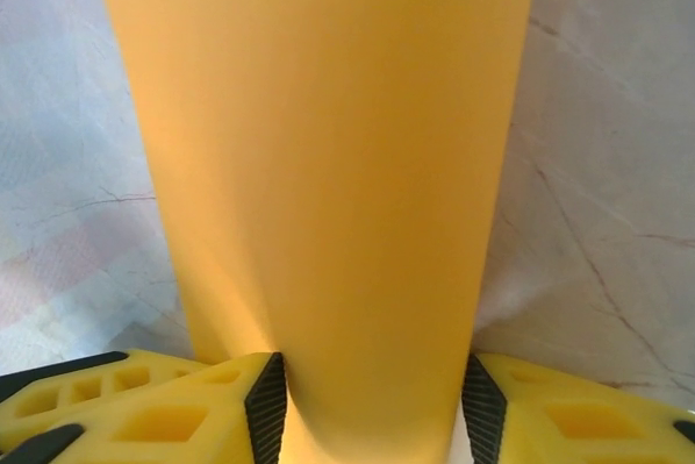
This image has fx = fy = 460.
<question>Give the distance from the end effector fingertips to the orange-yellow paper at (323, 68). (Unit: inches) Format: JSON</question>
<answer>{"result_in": 2.4}</answer>
